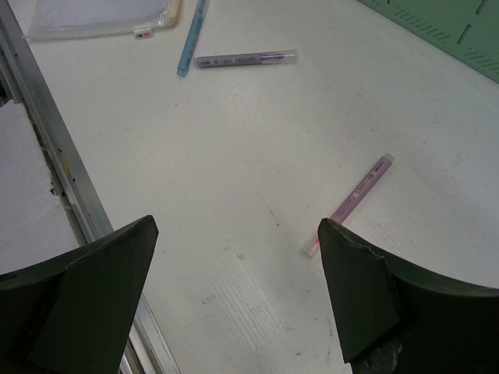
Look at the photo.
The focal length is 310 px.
Projected onto the approach axis, the distance from the fingertips to the pink marker comes to 11.7 cm.
Relative to the jaws, the side-to-side position of the pink marker is 13.0 cm to the right.
Counting only the direction the gripper points, the blue pen is ahead of the jaw tips by 25.6 cm.
